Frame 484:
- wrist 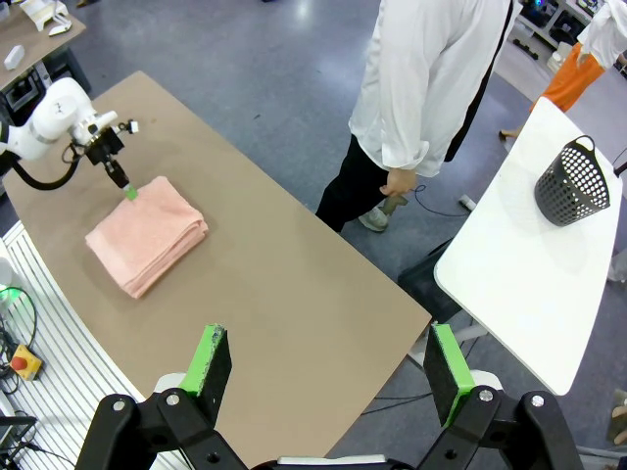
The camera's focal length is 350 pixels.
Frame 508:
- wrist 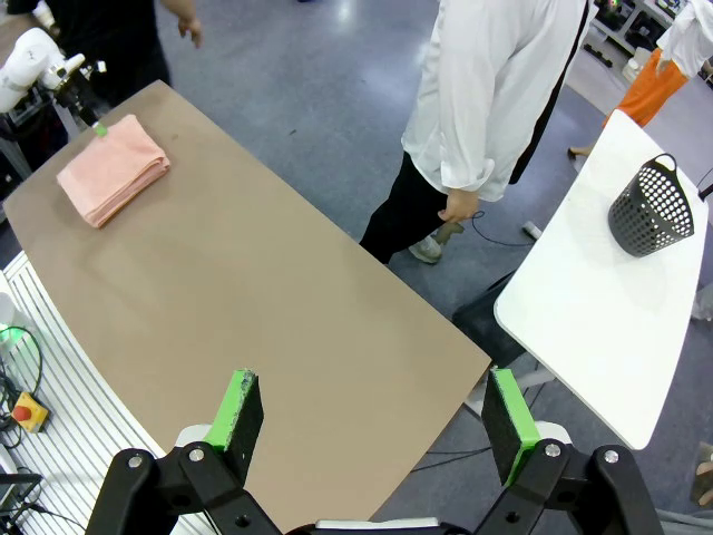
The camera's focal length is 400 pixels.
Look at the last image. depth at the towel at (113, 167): 80 cm.
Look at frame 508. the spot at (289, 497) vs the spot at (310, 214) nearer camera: The spot at (289, 497).
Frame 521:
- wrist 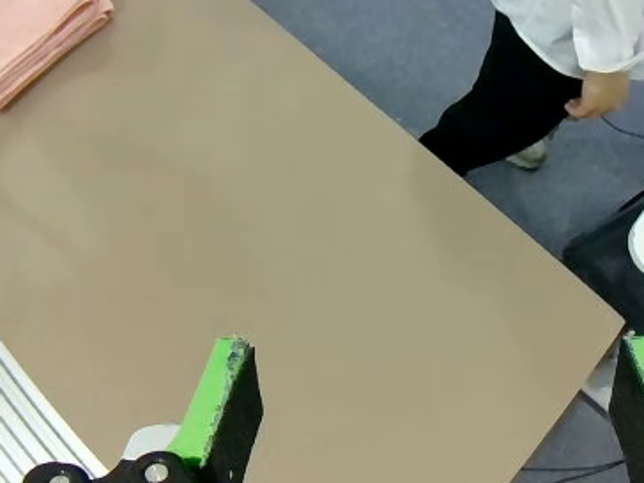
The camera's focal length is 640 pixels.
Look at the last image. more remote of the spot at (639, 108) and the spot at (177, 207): The spot at (639, 108).
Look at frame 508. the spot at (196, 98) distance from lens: 210 cm.
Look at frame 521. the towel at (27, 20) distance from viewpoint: 85 cm.
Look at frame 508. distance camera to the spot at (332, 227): 89 cm.
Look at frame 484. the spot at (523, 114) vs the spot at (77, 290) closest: The spot at (77, 290).
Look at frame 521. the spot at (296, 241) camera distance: 82 cm.
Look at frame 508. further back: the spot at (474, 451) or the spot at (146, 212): The spot at (474, 451).
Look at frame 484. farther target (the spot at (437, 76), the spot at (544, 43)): The spot at (544, 43).
